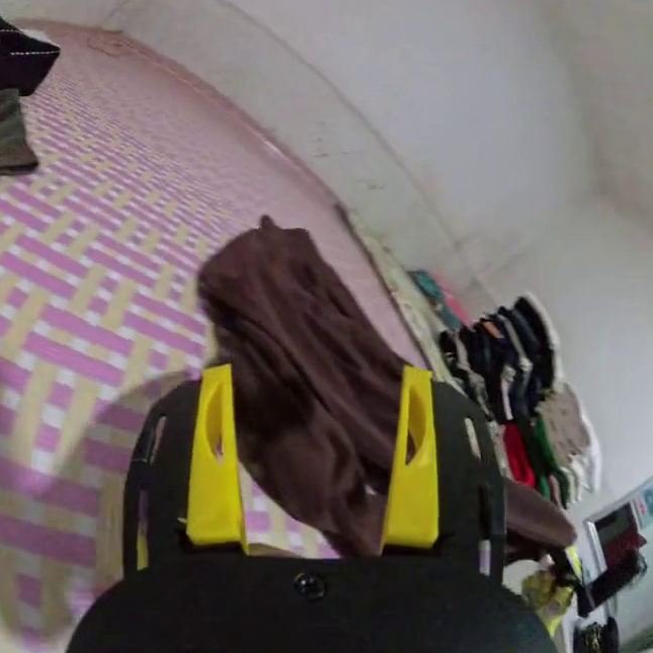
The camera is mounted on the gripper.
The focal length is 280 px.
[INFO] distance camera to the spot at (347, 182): 171 cm
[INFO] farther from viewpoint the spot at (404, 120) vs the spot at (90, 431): the spot at (404, 120)
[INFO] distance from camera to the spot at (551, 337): 88 cm
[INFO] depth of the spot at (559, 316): 177 cm
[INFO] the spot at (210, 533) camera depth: 5 cm
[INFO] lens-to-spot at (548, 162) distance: 160 cm
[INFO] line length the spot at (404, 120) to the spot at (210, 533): 194 cm
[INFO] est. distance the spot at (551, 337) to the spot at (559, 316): 129 cm
